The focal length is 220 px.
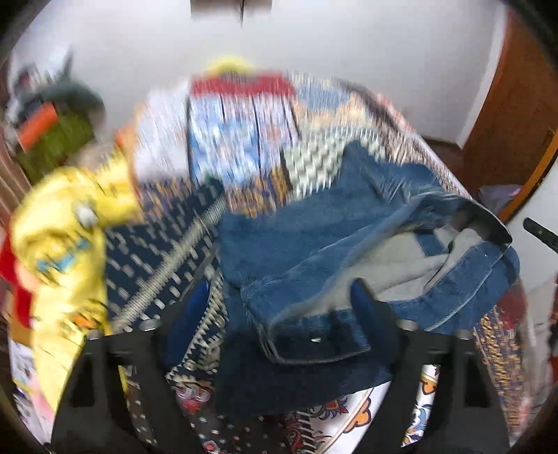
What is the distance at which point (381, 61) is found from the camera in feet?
3.099

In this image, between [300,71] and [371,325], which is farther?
[300,71]

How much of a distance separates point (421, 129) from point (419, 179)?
5.492 feet

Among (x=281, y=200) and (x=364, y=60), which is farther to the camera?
(x=364, y=60)

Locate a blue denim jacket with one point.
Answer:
(314,244)

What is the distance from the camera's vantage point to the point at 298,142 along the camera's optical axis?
368 mm

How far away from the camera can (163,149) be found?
0.320 m

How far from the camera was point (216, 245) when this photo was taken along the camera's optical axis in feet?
0.893

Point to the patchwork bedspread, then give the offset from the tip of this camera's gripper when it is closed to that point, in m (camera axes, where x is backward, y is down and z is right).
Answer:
(241, 139), offset (-0.248, -0.196, -0.075)

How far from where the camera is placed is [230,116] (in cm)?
37.2

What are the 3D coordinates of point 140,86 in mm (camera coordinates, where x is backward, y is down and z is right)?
(-844, -805, -816)

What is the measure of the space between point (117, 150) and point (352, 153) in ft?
1.462

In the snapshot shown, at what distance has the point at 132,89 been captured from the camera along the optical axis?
2.751 ft

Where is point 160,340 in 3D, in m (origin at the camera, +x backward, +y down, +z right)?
(-0.065, 0.045, -0.047)

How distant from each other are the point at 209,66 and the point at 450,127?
202.3 cm

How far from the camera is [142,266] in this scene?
234 mm

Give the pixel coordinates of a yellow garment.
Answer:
(70, 223)

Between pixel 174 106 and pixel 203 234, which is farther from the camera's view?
pixel 174 106

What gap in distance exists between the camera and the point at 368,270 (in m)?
0.204

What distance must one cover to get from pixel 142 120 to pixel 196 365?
16.85 inches
